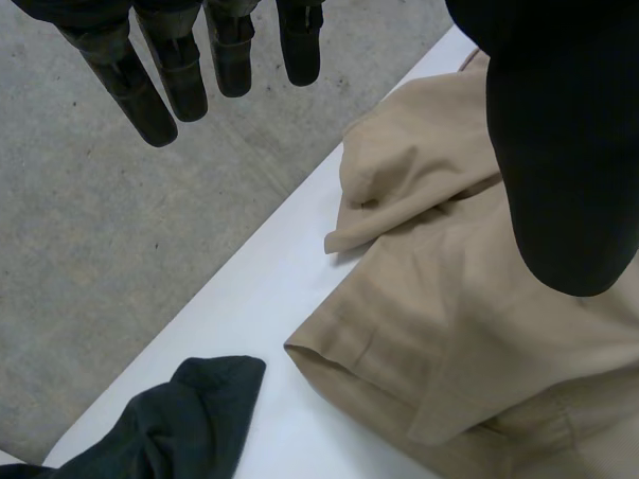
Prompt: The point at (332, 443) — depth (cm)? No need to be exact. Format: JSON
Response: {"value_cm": 28}

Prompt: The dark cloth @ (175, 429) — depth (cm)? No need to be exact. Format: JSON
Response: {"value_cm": 33}

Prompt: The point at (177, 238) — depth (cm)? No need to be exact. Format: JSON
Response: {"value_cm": 66}

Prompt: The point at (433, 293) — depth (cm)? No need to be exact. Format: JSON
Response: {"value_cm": 30}

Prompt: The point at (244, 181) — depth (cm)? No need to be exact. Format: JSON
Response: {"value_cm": 69}

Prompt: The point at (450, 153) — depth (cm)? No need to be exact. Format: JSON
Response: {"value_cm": 36}

